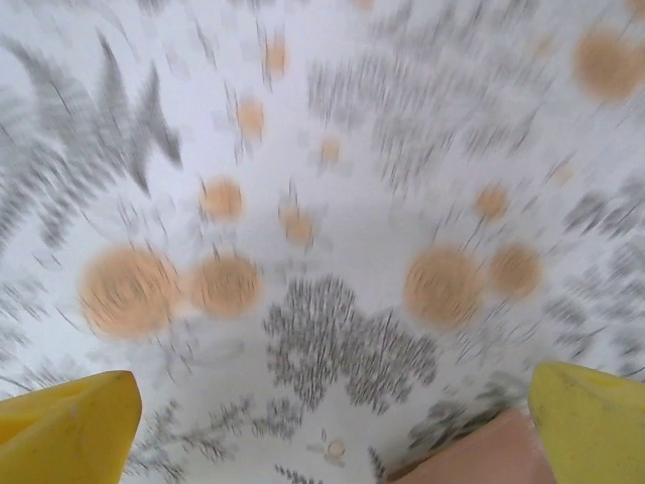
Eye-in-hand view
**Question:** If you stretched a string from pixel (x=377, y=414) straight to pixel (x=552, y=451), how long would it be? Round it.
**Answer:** About 4 inches.

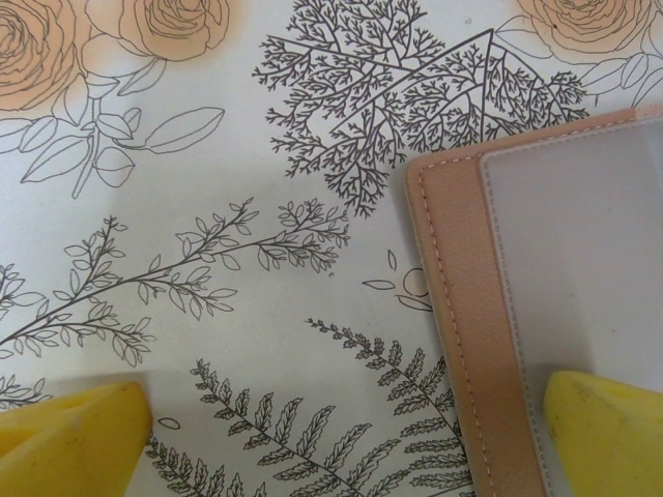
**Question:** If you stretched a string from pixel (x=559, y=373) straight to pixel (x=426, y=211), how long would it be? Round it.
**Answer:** About 2 inches.

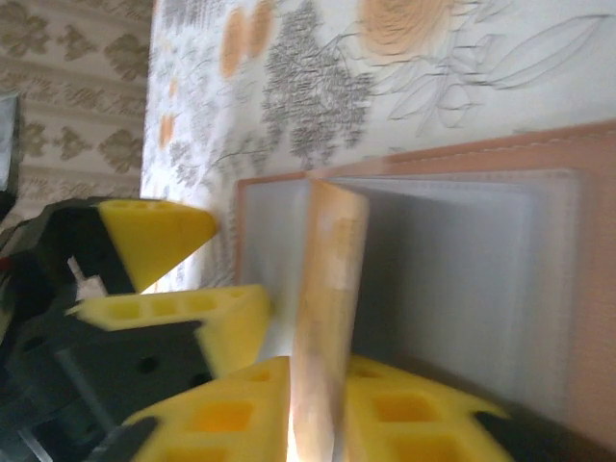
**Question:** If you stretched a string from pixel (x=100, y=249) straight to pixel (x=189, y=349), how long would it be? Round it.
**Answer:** About 5 inches.

